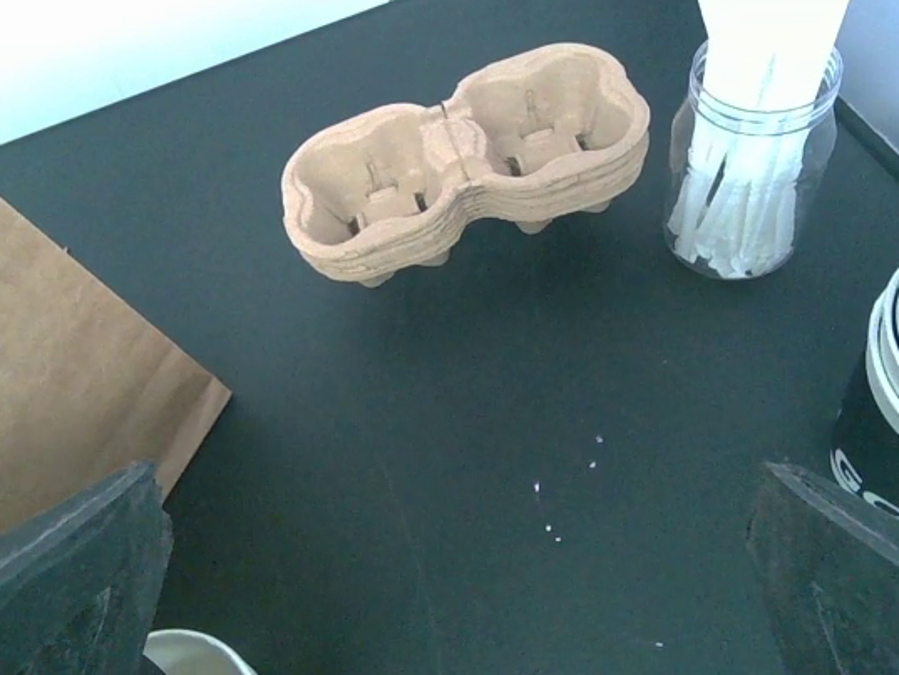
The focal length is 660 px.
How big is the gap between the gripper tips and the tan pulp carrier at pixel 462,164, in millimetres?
About 294 millimetres from the tan pulp carrier at pixel 462,164.
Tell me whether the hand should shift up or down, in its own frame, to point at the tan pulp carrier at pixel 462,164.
For pointing at the tan pulp carrier at pixel 462,164, the required vertical shift in the gripper's own frame is down.
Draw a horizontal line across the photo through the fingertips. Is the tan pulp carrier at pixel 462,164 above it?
Yes.
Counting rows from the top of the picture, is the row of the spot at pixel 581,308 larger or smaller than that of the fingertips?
The row number is smaller for the spot at pixel 581,308.
